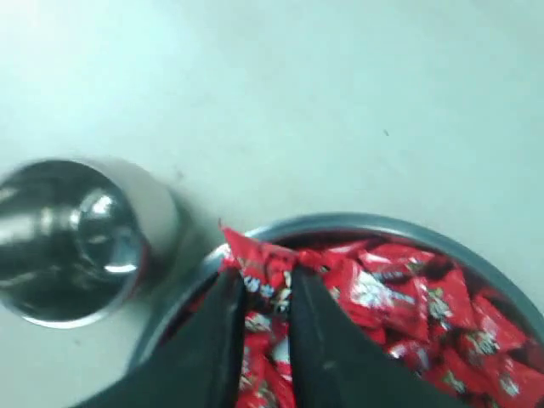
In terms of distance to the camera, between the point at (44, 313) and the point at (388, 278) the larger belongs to the point at (388, 278).
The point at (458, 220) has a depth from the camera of 9.5 inches.
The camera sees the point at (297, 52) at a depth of 9.6 inches.
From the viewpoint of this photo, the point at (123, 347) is 9.5 inches away.
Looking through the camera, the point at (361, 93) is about 9.6 inches away.
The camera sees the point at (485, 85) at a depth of 9.5 inches.
